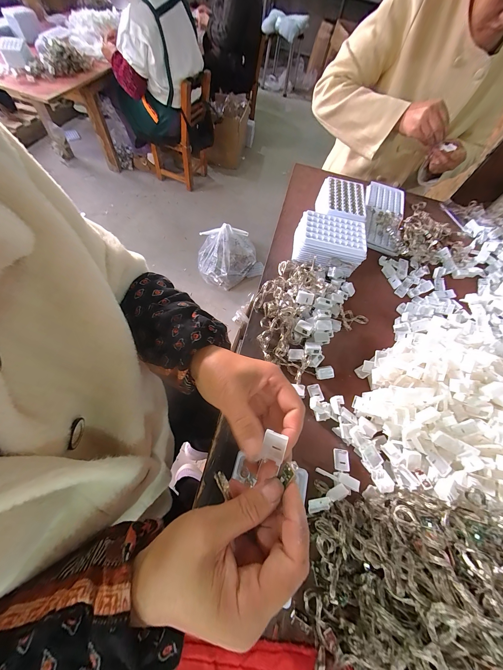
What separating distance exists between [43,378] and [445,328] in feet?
1.839

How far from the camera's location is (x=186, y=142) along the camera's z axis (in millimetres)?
1406

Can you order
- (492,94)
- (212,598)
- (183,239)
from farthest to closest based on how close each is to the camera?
1. (183,239)
2. (492,94)
3. (212,598)

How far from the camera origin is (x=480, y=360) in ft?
1.126

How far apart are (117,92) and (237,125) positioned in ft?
2.553

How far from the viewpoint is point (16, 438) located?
136mm

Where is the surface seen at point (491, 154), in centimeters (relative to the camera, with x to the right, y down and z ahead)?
(95.3, -71.8, 93.2)

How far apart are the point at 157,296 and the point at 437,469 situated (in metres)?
0.417

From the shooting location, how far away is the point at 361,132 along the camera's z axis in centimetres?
64.2

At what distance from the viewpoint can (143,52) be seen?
107.6 centimetres

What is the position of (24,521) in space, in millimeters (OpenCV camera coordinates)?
(-145, 119, 150)

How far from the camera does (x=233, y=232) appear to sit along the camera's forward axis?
125.4cm

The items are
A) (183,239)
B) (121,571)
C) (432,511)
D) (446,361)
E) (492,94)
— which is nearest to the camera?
(121,571)

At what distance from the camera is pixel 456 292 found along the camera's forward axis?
1.683 ft

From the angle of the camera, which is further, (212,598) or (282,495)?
(282,495)

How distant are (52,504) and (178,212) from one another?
5.706 feet

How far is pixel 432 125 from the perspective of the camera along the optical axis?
0.591 meters

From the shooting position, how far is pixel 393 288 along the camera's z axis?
50.2cm

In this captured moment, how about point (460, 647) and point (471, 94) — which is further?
point (471, 94)

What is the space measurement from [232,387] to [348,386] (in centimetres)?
25.7

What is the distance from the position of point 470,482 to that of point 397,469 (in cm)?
7.8

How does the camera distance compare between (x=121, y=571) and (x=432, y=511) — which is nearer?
(x=121, y=571)

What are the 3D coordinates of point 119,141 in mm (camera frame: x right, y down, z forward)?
(-928, -1365, 1651)
